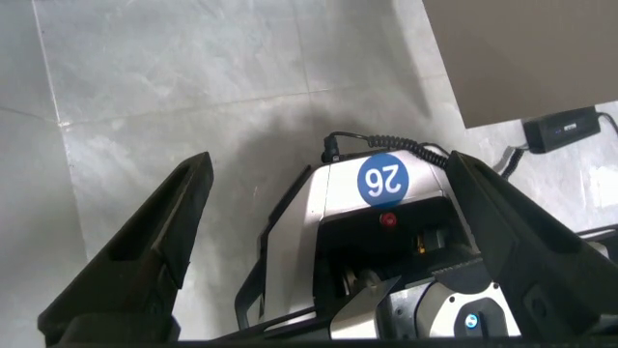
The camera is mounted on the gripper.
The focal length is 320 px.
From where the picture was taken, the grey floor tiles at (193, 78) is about 73.9 centimetres away.
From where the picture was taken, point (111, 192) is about 71.4 centimetres away.
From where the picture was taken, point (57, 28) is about 67.1 centimetres away.
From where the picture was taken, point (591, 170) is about 97.8 centimetres away.
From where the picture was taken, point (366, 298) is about 34.7 centimetres away.
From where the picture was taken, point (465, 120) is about 75.7 centimetres away.
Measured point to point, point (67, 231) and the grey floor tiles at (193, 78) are 42.8 centimetres apart.
